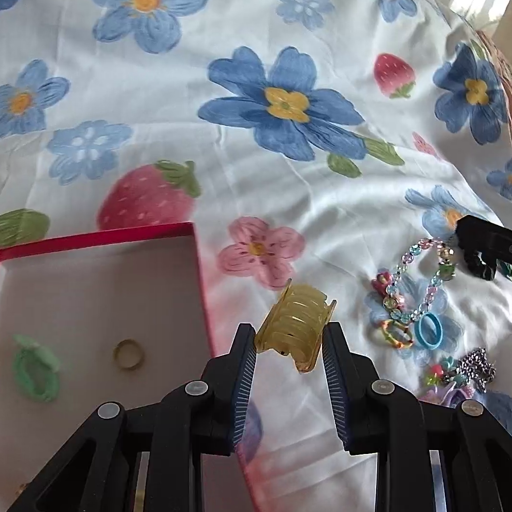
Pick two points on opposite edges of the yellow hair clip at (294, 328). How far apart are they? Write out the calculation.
True span: about 3.3 cm
Edges: (283, 355), (313, 288)
Span in the image = sqrt((313 - 283)^2 + (355 - 288)^2) = 73 px
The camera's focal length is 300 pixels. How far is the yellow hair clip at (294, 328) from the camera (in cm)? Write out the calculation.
Depth = focal length * true span / span in the image = 300 * 3.3 / 73 = 13.6 cm
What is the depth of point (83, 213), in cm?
25.6
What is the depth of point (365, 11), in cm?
42.5
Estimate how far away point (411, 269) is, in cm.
30.8
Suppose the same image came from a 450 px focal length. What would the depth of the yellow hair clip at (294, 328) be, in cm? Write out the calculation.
Depth = focal length * true span / span in the image = 450 * 3.3 / 73 = 20.3 cm
